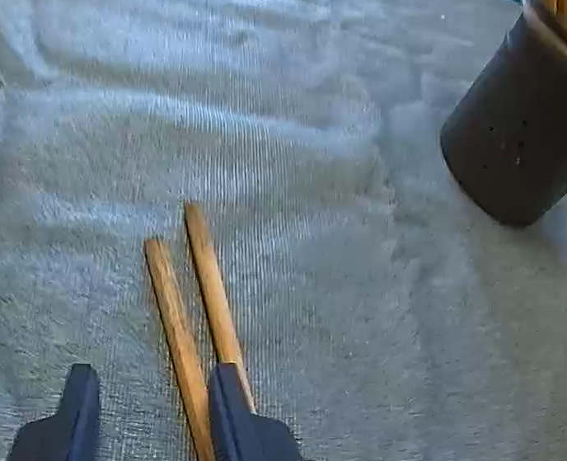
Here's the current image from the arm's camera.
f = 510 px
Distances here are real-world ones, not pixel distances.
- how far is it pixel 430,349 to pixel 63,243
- approximately 13.9 centimetres
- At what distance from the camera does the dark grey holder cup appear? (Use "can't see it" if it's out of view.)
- approximately 20.7 centimetres
